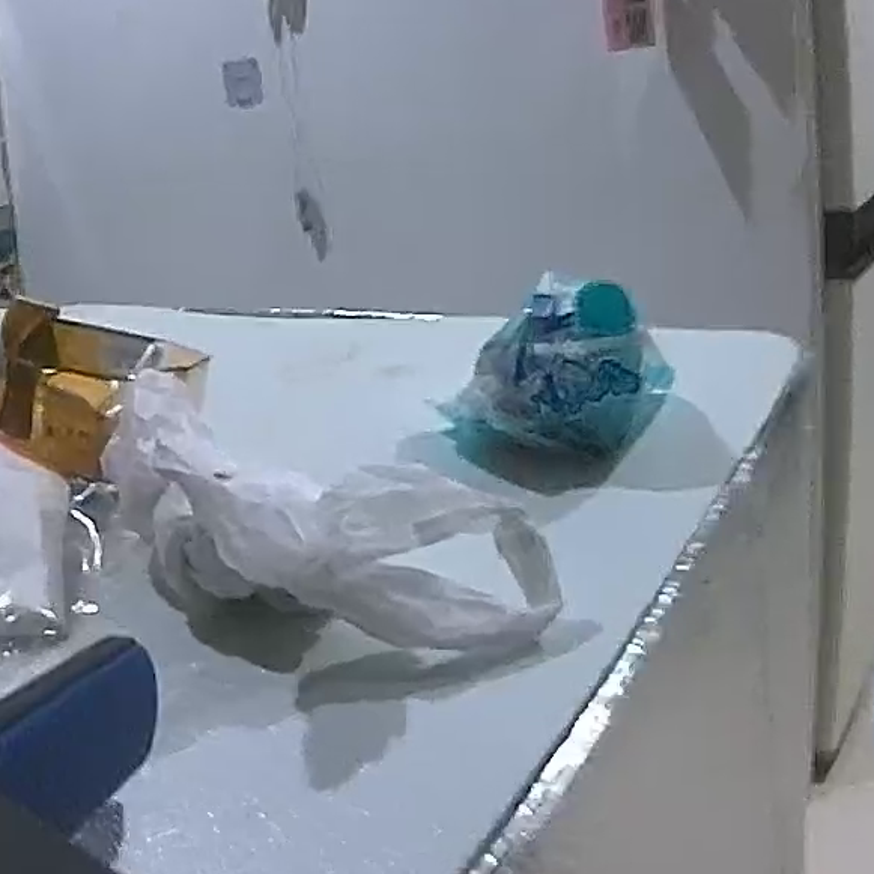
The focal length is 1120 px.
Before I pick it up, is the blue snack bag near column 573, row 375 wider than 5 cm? Yes
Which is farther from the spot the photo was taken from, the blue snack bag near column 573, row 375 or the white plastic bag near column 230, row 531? The blue snack bag
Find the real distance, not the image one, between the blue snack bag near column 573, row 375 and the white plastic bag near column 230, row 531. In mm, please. 159 mm
